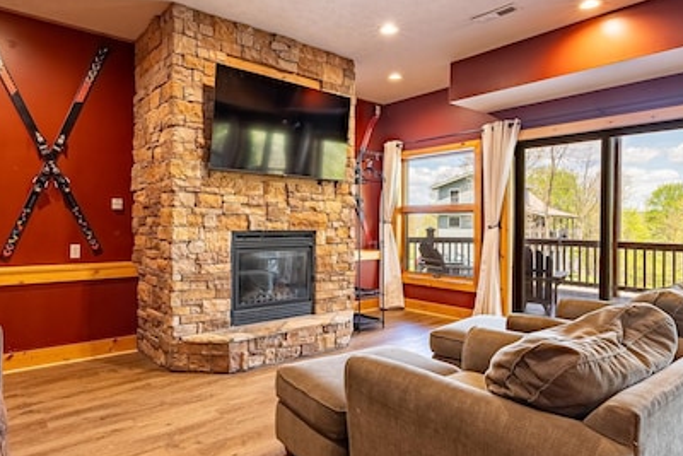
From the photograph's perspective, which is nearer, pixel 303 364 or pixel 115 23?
pixel 303 364

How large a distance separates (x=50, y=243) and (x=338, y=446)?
307 cm

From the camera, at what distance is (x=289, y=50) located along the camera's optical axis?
4.07 metres

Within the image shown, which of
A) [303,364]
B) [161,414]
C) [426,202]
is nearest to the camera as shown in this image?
[303,364]

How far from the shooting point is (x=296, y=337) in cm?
390

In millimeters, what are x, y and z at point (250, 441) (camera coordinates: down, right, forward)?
(1137, -493, 2411)

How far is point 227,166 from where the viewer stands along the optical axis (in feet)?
11.9

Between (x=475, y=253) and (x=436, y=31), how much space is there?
255 cm

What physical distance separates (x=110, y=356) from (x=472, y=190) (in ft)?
13.9

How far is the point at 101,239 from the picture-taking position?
3904 mm

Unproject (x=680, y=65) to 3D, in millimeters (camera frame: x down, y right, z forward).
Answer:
(-1262, 2624, 3643)

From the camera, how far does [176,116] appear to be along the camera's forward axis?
3395 millimetres

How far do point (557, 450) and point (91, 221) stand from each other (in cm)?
387

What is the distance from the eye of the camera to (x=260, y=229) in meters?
3.94

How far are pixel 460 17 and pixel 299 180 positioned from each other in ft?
6.21

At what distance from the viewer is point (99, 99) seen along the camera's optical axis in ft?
12.7

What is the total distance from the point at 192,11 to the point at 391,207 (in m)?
3.45

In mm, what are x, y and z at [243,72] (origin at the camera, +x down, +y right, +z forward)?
(-1255, -802, 3629)

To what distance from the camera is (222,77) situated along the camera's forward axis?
11.6 ft

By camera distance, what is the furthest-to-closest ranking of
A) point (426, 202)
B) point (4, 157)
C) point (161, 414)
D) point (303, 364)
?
1. point (426, 202)
2. point (4, 157)
3. point (161, 414)
4. point (303, 364)

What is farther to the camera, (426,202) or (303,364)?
(426,202)

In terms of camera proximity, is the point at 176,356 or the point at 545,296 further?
the point at 545,296

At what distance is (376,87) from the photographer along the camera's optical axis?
5.57 meters
